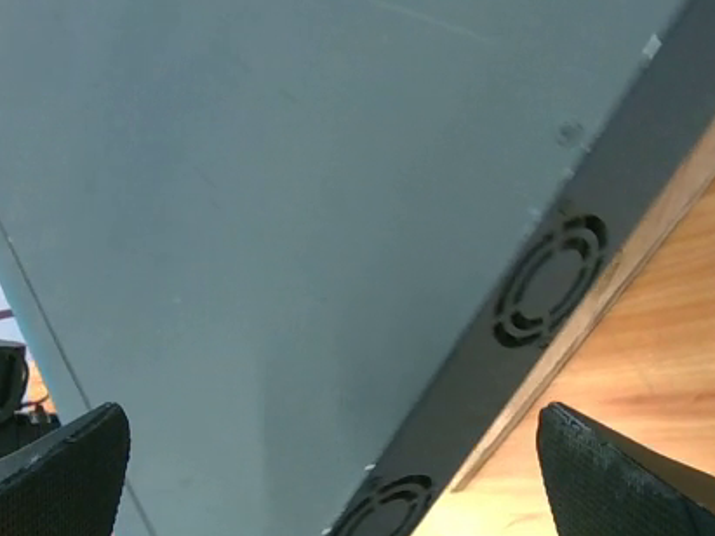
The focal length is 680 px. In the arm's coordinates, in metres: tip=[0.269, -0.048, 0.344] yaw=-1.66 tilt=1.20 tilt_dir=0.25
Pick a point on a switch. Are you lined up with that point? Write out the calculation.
Switch: pixel (312, 178)
Spot straight below the gripper: (384, 425)
Offset right in the picture ~ -0.023 m
Offset up in the picture ~ 0.070 m
Picture right, in the arm's axes = (cos(yaw), sin(yaw)) = (cos(-1.66), sin(-1.66)) = (-0.089, -0.996)
Picture up, in the arm's axes = (-sin(yaw), cos(yaw)) = (0.996, -0.089)
Move = offset right * picture right + offset up * picture up = -0.023 * (-0.089, -0.996) + 0.070 * (0.996, -0.089) = (0.072, 0.017) m
New position = tip + move = (0.269, -0.048) + (0.072, 0.017) = (0.341, -0.031) m
Distance to move = sqrt(0.072**2 + 0.017**2) = 0.074 m
Lined up (within 0.02 m)? 0.074 >= 0.02, so no
